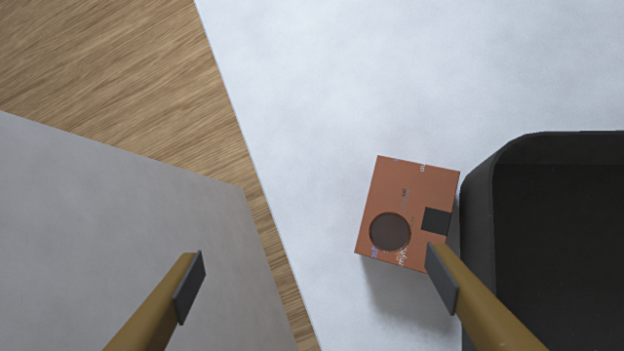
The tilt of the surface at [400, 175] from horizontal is 0°.
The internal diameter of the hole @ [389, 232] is 1.0 inches.
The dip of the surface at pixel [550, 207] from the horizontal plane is 0°.
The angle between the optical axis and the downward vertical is 17°.
